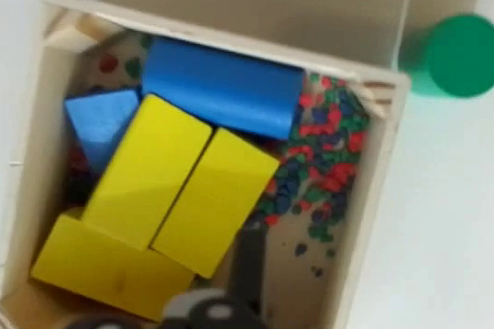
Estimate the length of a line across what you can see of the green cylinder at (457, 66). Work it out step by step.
True span ≈ 3.3 cm
Edge pixels: (438, 22), (471, 98)
Span in pixels = √((471 − 438)² + (98 − 22)²) = 83 px
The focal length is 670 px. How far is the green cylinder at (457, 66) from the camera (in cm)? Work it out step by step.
Depth = focal length × true span / span in pixels = 670 × 3.3 / 83 = 26.6 cm
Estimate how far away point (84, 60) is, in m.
0.288
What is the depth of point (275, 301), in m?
0.305
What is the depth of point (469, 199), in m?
0.301
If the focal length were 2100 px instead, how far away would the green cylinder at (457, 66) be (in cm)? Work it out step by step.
Depth = focal length × true span / span in pixels = 2100 × 3.3 / 83 = 83.5 cm
